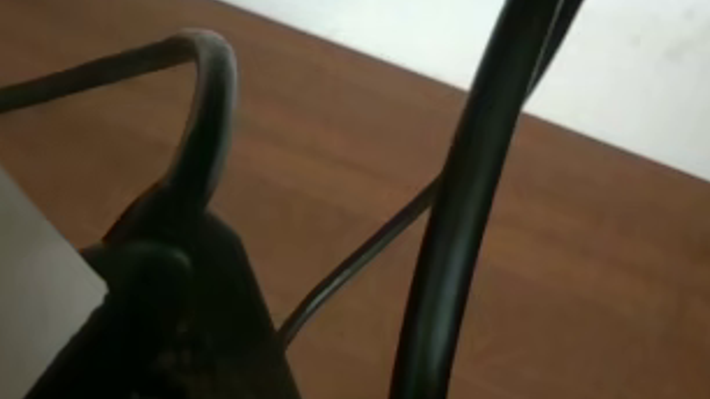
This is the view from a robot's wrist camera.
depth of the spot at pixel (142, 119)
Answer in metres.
Maybe 0.593 m.

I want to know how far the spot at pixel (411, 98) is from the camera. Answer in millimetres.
I'd estimate 634 mm.

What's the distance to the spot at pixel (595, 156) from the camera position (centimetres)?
It's 62.5 cm away.

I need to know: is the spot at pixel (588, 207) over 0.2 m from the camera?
yes

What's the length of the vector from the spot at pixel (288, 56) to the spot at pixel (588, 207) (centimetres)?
Looks like 27.8 cm.

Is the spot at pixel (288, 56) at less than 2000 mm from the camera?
yes

